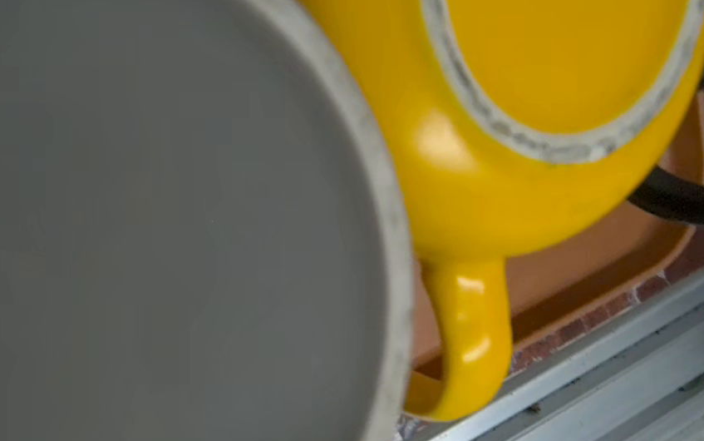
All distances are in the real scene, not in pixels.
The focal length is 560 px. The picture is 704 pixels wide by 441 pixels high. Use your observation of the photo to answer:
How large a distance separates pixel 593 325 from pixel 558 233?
0.511 ft

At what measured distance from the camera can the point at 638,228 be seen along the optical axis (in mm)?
252

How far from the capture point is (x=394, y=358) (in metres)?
0.07

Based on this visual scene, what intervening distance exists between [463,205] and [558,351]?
0.17m

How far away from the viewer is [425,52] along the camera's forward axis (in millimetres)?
87

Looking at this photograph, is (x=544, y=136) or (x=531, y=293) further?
(x=531, y=293)

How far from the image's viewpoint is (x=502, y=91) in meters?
0.09

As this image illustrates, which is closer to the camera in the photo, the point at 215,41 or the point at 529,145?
the point at 215,41

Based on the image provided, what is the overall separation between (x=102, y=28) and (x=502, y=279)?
0.09m

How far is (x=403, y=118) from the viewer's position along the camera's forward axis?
9.0cm

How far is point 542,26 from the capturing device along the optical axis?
0.312 feet

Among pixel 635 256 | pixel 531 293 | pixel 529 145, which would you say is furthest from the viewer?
pixel 635 256

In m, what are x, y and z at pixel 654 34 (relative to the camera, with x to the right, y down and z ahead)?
(0.045, -0.025, 0.105)

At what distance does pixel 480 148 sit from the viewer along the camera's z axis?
0.09 meters

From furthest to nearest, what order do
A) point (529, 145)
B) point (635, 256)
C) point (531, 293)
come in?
point (635, 256) > point (531, 293) > point (529, 145)

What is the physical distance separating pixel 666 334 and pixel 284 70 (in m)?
0.26

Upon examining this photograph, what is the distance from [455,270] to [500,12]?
0.136 ft

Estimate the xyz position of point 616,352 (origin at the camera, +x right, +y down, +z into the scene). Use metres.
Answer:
(0.105, 0.053, 0.255)

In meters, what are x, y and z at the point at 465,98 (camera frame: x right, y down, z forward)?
(0.015, -0.015, 0.089)

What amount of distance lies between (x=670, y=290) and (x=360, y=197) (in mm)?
243

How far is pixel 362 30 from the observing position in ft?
0.28

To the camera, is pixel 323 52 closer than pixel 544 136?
Yes

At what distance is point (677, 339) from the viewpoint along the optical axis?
0.27 metres
